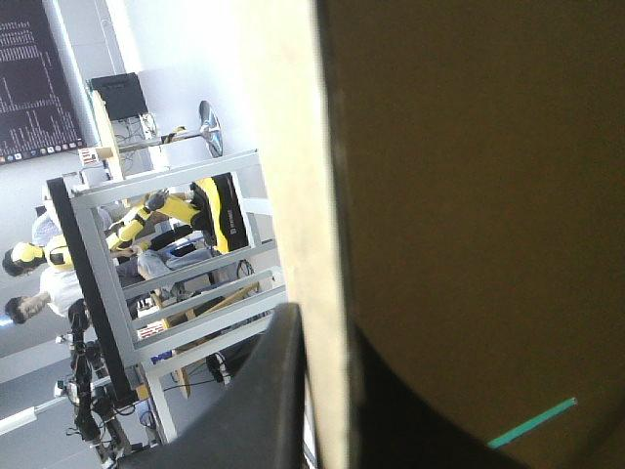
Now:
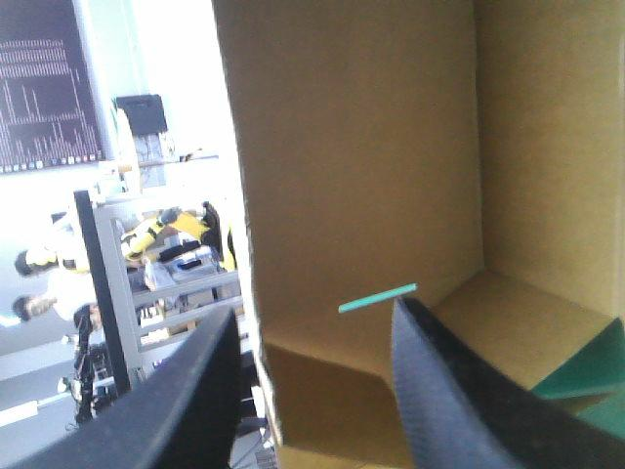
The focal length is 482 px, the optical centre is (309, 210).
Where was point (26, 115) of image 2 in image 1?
[0, 104]
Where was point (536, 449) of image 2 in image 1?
on the gripper
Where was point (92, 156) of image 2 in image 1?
[72, 144]
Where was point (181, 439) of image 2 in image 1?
on the gripper
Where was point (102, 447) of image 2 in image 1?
on the gripper
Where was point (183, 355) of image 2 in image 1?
on the gripper
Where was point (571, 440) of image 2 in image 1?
on the gripper
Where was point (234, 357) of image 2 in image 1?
on the gripper
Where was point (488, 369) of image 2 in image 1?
on the gripper
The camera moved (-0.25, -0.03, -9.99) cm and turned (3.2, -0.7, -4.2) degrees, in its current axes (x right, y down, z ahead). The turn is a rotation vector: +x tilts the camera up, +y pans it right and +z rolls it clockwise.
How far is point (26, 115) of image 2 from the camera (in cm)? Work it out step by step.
Same point in image 1: (0, 104)
Lens distortion: small
Without the rotation = (0, 104) rotated by (-3.2, 0.7, 4.2) degrees = (19, 111)
Parallax in x = 19 - 26 = -7 px, too small to triangulate
Depth by eye ~ 351.5 cm
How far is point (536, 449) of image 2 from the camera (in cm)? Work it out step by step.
Same point in image 1: it moves with the camera, so can't triangulate
Depth by eye ~ 6.0 cm
